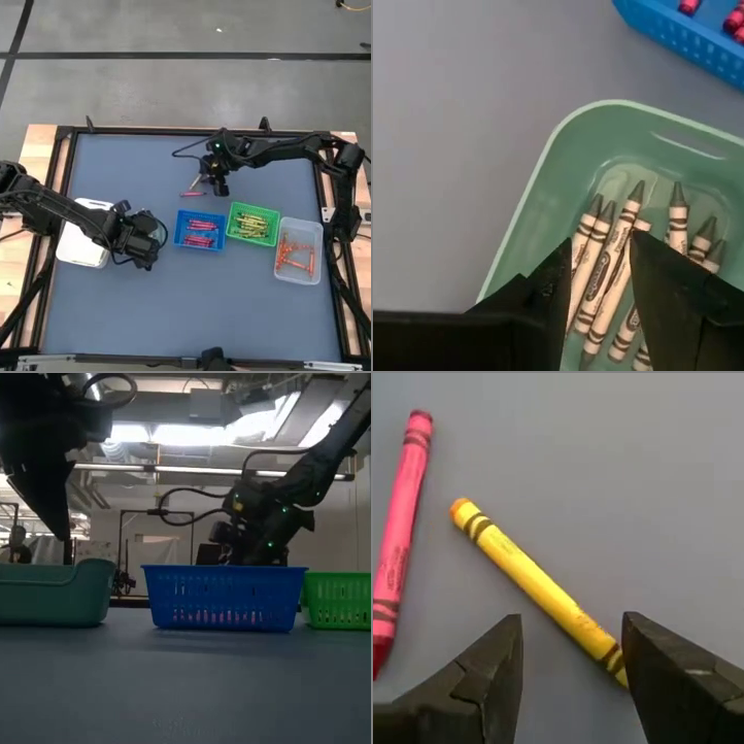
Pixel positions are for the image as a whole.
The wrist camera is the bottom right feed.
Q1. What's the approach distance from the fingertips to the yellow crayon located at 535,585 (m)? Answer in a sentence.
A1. In the pointing direction, the distance still to close between the jaws and the yellow crayon located at 535,585 is 0.011 m.

